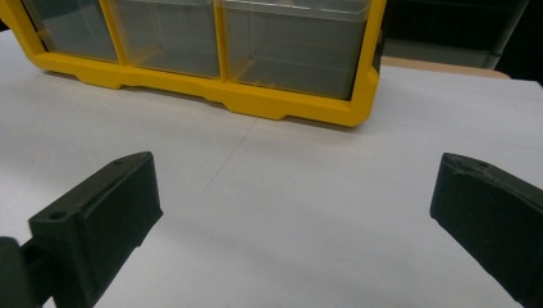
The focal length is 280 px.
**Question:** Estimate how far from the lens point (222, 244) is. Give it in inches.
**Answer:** The depth is 6.3 in.

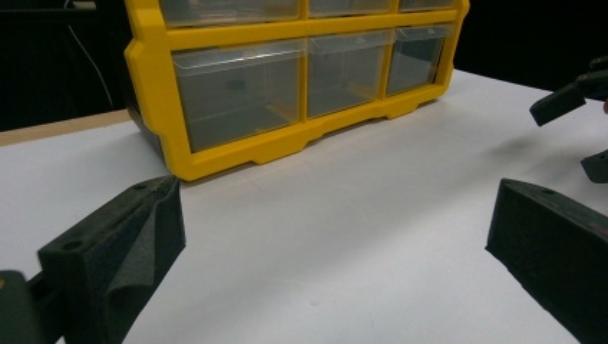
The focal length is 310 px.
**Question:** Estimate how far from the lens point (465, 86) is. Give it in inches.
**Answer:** The depth is 20.8 in.

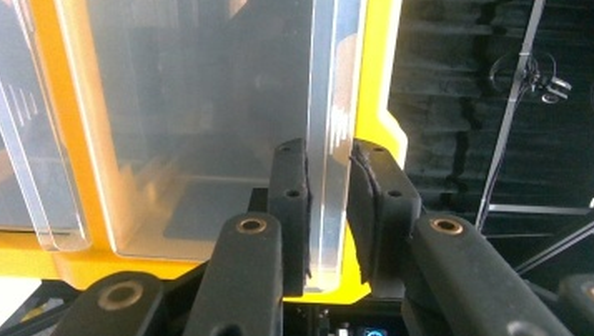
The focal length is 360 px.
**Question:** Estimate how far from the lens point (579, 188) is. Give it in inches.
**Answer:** The depth is 80.0 in.

